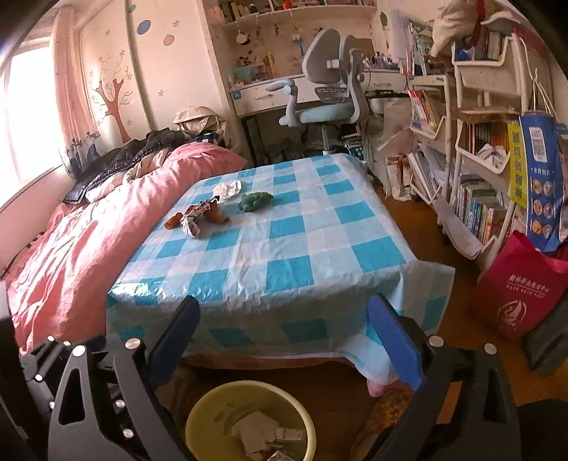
farther from camera: the spot at pixel column 235, row 239 than the desk chair seen at column 327, row 99? -> nope
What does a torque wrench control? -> How tightly a bolt is turned
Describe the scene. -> This is a lived-in bedroom with a table under a blue and white checked cover in the middle, holding a few small items. A bed with pink bedding is on the left by a bright window, and a desk and chair are at the back. Crowded shelves of books and papers stand on the right, and a bin sits in front of the table.
How far from the camera would you say the blue-checked cloth seen at column 284, row 231 is? -> 13.6 inches
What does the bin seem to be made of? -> It seems to be made of plastic.
